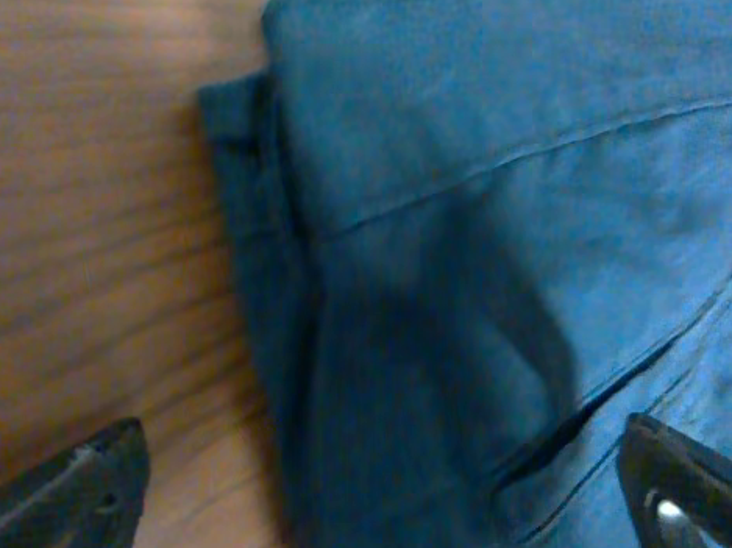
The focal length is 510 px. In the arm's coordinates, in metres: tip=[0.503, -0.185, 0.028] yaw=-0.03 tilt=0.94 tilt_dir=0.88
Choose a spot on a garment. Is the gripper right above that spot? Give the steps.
Garment: at (523, 164)
Spot straight below the gripper: (285, 447)
Offset right in the picture ≈ 0.073 m
Offset up in the picture ≈ 0.089 m
Picture right, in the arm's axes = (cos(yaw), sin(yaw)) = (cos(-0.03), sin(-0.03)) = (1.000, -0.030)
Picture up, in the arm's axes = (-sin(yaw), cos(yaw)) = (0.030, 1.000)
Move = offset right * picture right + offset up * picture up = 0.073 * (1.000, -0.030) + 0.089 * (0.030, 1.000) = (0.076, 0.087) m
Goal = tip + move = (0.503, -0.185) + (0.076, 0.087) = (0.579, -0.098) m
Length of the move = sqrt(0.076^2 + 0.087^2) = 0.116 m
Lined up (within 0.02 m)? 0.116 >= 0.02, so no
